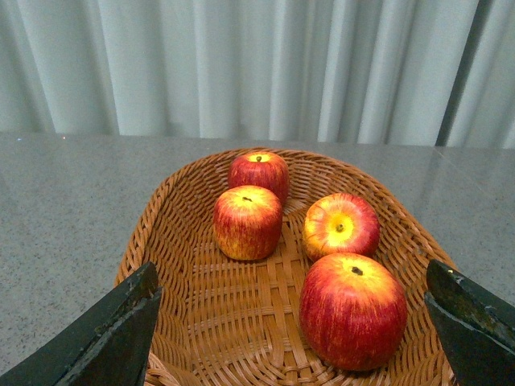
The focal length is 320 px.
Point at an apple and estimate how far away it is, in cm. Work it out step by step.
Pixel: (352, 311)
Opposite edges: (353, 253), (353, 370)
Span in the image = 370 - 253 = 117 px
True span ≈ 7.4 cm
Depth = focal length * true span / span in the image = 320 * 7.4 / 117 = 20.2 cm
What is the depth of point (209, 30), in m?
0.55
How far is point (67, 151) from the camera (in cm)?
58.8
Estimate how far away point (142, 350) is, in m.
0.09
